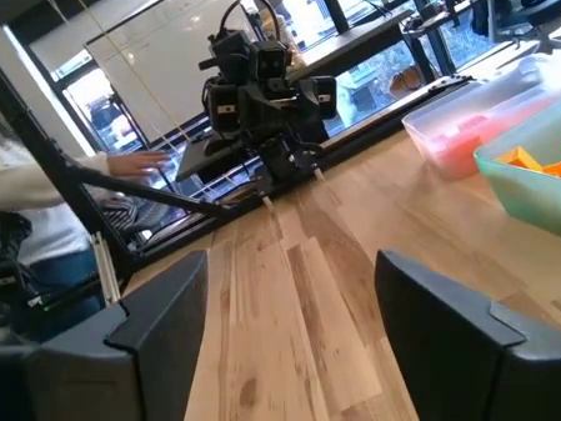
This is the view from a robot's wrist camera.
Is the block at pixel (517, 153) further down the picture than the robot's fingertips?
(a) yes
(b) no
b
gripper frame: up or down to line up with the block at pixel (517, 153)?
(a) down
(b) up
a
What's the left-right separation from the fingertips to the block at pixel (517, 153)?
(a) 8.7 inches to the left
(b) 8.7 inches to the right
b
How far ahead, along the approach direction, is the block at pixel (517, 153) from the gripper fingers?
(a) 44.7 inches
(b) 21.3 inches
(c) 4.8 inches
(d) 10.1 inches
d
